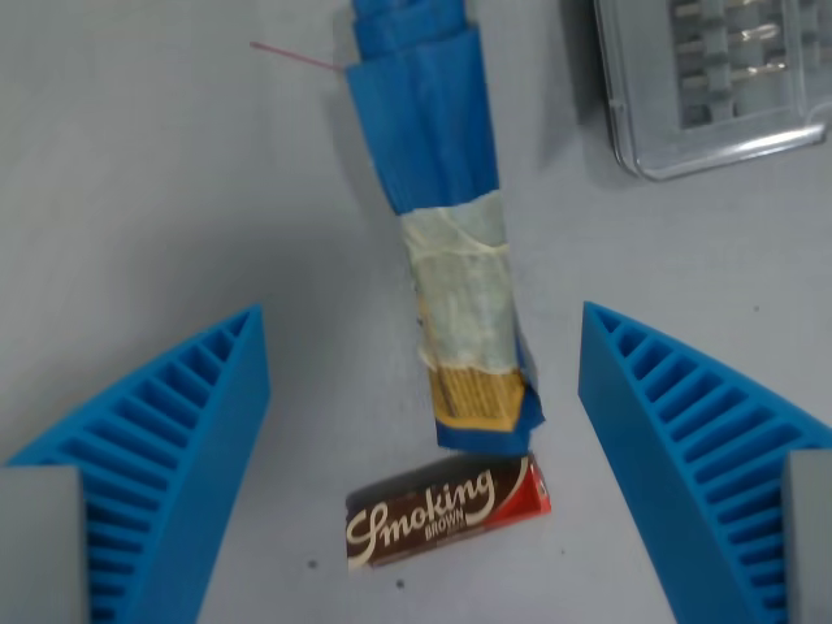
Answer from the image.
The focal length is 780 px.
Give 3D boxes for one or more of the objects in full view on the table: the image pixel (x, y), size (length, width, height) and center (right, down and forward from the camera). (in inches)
1. brown rolling paper pack: [469, 499], [3.0, 0.7, 0.9], [0.4, 2.8, 11.4] in

